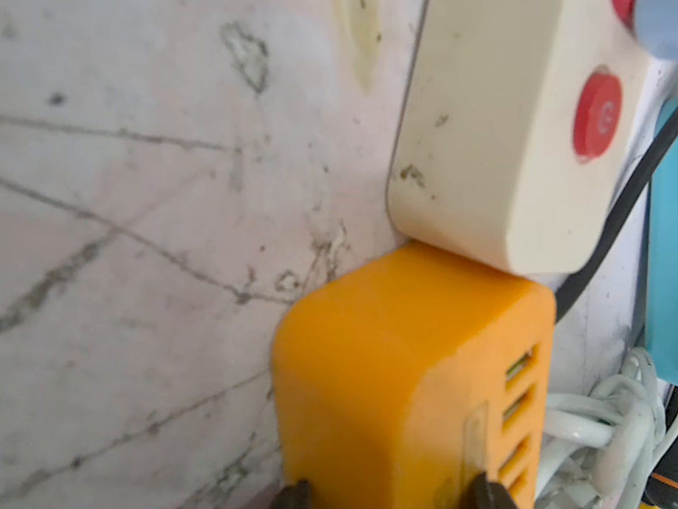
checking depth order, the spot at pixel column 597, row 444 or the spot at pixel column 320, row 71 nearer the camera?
the spot at pixel column 320, row 71
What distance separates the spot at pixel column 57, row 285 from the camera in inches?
2.6in
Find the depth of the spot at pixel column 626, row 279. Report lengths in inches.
9.4in
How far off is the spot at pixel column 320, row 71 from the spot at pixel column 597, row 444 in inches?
5.8in
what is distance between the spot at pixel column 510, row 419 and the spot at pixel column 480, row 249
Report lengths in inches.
1.3in
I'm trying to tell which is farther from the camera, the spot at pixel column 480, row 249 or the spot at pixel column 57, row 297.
the spot at pixel column 480, row 249
